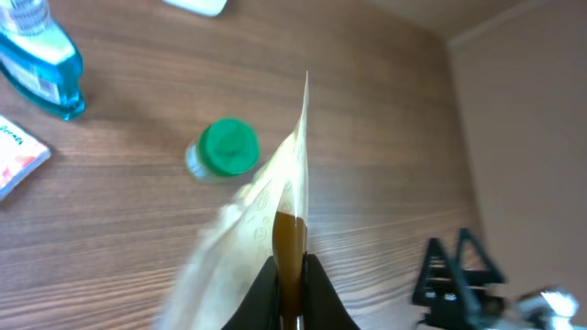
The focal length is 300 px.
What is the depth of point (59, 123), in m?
0.318
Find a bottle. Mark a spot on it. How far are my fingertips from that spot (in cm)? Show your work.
Where the fingertips would meet: pixel (291, 271), depth ≈ 9.5 cm
Bottle: pixel (223, 154), depth ≈ 33.0 cm
Forward = object depth − fingertip depth = 33.0 − 9.5 = 23.5 cm
Right of the fingertips ≈ -7.7 cm
Down from the fingertips ≈ -4.6 cm
Distance = √(forward² + right² + down²) = √(23.5² + (-7.7)² + (-4.6)²) = 25.2 cm
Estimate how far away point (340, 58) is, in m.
0.599
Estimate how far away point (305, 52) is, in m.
0.547
